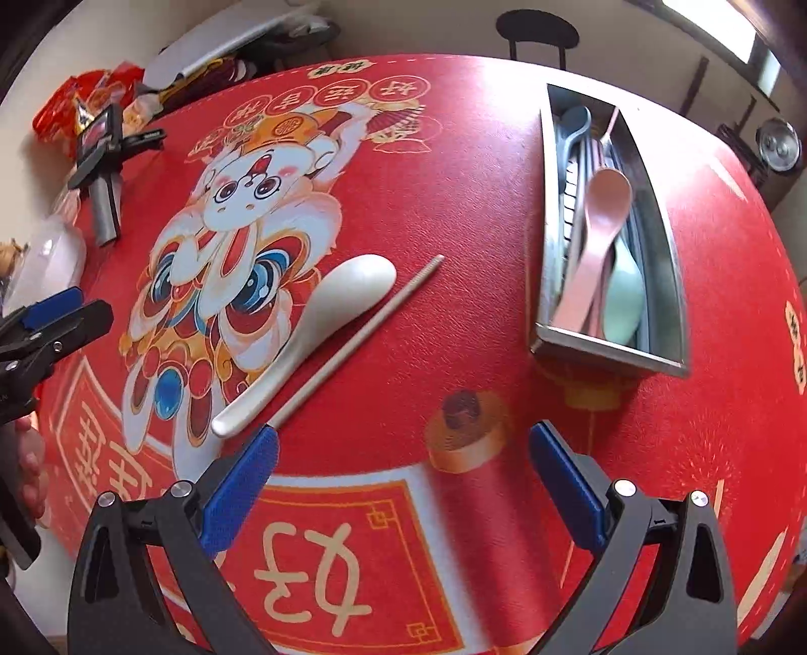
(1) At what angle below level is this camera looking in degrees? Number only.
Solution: 68
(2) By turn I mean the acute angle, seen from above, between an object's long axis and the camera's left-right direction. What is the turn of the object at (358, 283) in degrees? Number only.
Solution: 44
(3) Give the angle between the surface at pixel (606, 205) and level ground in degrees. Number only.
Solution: 13
